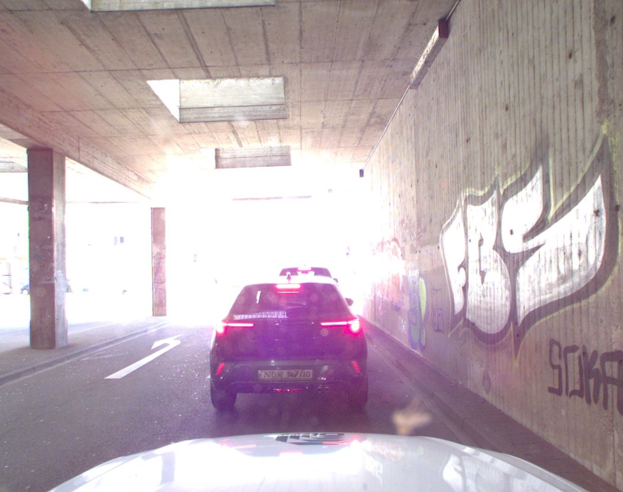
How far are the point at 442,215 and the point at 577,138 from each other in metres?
2.98

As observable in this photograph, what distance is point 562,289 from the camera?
131 inches

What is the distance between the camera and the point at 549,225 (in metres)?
3.51

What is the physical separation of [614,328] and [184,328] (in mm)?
11380

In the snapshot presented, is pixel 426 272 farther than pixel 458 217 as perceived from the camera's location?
Yes

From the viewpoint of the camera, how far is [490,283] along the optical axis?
460cm

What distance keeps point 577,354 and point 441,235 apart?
3236mm

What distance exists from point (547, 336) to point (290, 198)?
14948mm

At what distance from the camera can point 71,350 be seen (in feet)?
27.0

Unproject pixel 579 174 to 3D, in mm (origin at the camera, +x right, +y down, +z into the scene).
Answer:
(1955, -507, 3139)

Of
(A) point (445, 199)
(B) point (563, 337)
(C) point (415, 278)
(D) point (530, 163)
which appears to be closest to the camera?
(B) point (563, 337)

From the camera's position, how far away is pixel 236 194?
1678cm

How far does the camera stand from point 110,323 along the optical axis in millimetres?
13908

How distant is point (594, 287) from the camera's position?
2969 millimetres

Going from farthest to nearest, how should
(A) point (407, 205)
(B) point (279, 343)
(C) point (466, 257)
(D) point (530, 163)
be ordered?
(A) point (407, 205)
(C) point (466, 257)
(B) point (279, 343)
(D) point (530, 163)

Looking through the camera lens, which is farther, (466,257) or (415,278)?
(415,278)

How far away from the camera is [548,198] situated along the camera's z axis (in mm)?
3543

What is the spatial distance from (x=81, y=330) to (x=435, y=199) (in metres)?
10.9

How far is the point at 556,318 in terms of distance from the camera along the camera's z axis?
342 cm

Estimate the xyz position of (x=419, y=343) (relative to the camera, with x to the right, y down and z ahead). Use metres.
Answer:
(1.90, 1.72, 7.33)

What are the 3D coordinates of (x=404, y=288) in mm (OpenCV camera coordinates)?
(1869, 866, 8413)

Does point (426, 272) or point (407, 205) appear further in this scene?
point (407, 205)

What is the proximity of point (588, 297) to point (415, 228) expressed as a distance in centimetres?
460
